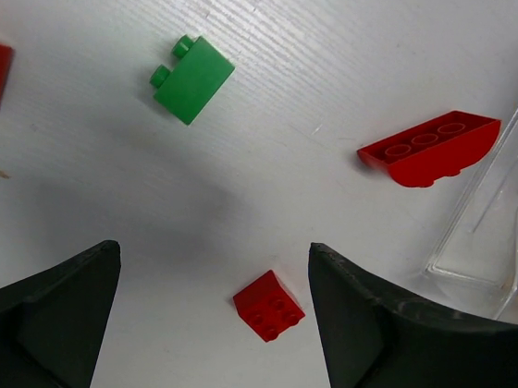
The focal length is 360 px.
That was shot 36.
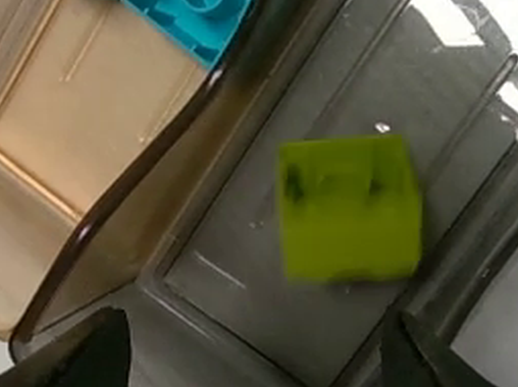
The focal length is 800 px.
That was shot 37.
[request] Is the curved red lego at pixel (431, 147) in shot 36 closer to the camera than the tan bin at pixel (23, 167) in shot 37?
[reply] yes
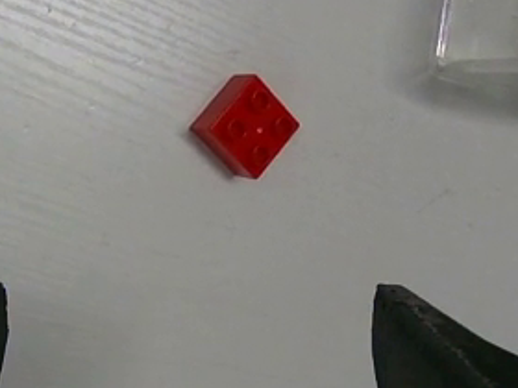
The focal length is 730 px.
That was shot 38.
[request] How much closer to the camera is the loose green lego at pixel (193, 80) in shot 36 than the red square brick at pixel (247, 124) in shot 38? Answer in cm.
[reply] 15.0
